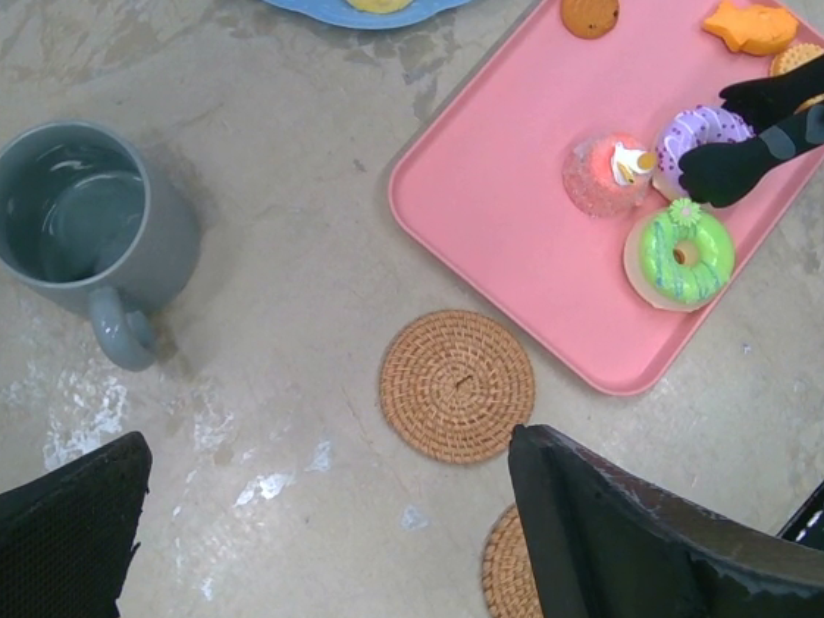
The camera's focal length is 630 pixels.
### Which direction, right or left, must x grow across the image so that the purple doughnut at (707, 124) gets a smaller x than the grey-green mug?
Left

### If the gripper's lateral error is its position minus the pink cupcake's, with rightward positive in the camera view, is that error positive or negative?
Negative

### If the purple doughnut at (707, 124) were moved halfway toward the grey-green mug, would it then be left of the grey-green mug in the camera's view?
No

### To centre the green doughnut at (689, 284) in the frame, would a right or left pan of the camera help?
Right

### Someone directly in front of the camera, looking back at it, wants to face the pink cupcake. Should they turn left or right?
Left

